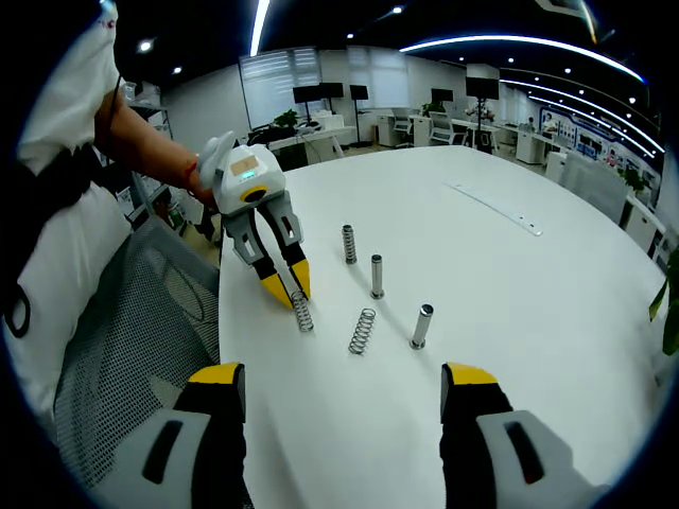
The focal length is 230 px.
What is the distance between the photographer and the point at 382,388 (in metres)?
0.185

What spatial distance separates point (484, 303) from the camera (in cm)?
24.0

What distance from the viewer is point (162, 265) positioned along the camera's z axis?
263mm

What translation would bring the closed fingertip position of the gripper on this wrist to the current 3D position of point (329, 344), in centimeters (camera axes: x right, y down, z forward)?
(-2.0, 2.7, 10.6)

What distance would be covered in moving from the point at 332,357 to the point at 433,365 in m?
0.104

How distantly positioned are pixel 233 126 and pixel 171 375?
4804 mm

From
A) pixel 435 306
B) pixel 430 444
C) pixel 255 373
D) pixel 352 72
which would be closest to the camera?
pixel 430 444

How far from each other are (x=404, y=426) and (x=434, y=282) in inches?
7.38

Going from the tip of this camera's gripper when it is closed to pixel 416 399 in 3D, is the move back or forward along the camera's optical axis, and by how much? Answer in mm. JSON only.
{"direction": "forward", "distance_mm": 45}

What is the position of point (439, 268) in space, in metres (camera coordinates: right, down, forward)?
(0.138, 0.009, 0.301)

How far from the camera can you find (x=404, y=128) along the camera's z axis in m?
3.739

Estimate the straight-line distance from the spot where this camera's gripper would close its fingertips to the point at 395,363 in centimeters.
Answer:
9.9

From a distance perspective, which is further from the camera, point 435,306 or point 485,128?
point 485,128

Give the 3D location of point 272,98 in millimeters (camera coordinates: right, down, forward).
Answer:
(-1451, -3331, 3449)

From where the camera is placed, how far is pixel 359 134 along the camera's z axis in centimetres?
449.1

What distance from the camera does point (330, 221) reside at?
44.4 cm

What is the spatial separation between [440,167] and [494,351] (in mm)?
677

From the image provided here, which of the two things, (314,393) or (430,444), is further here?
(314,393)

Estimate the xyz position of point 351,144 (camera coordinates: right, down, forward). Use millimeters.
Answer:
(176, -2667, 4560)

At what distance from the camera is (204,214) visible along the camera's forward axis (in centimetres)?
159.2

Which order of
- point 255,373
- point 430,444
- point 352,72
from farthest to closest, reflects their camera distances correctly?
1. point 352,72
2. point 255,373
3. point 430,444

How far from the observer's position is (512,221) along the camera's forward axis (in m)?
0.380

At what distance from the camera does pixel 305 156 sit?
2730 mm

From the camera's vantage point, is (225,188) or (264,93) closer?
(225,188)

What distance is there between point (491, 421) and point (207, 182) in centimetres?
25.9

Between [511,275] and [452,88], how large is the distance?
681.9 centimetres

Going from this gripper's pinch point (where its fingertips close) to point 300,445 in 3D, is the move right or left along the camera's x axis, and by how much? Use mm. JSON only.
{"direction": "left", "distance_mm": 42}
